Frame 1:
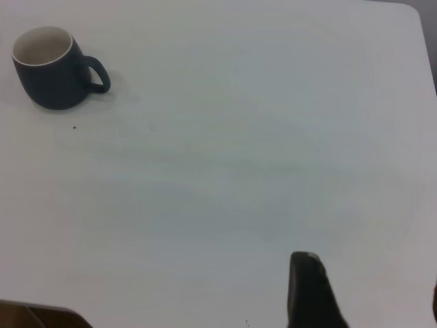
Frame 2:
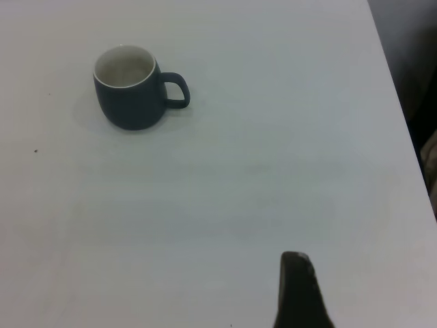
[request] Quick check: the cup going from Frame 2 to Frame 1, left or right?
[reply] Left
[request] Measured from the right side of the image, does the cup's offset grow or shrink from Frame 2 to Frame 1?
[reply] Grow
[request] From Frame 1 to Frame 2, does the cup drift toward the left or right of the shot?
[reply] Right
